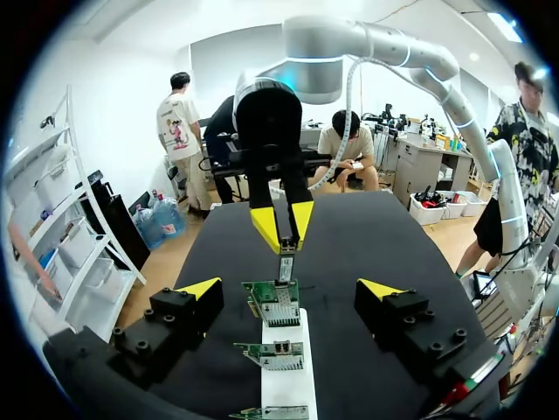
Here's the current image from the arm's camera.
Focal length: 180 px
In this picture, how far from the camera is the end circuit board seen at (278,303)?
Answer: 0.223 meters
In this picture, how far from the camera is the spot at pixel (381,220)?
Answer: 0.506 meters
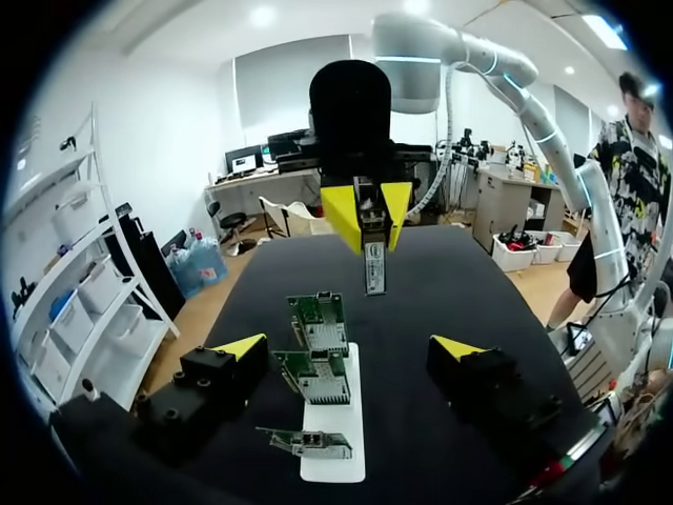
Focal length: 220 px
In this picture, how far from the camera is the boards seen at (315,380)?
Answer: 0.200 meters
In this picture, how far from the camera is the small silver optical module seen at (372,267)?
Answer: 0.133 meters
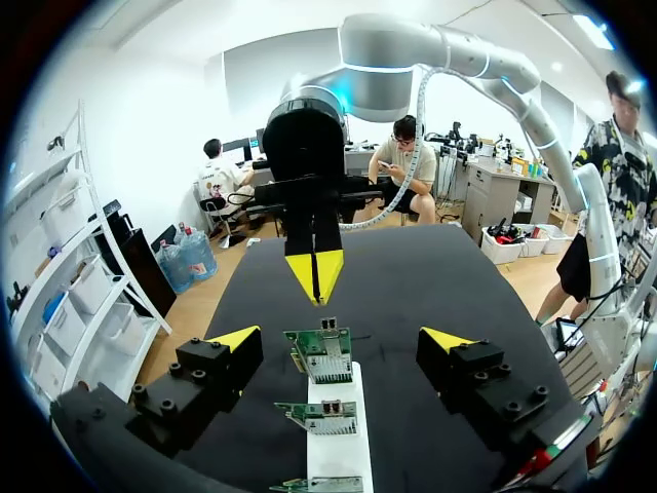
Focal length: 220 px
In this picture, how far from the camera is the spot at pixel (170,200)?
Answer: 1.810 meters
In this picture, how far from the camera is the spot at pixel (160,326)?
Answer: 1.122 meters
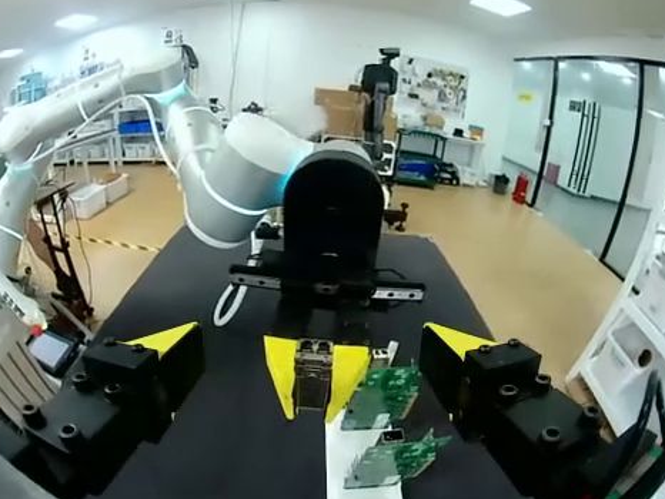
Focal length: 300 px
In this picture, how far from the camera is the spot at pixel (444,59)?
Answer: 3.612 meters
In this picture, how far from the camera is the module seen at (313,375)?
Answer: 0.107 meters
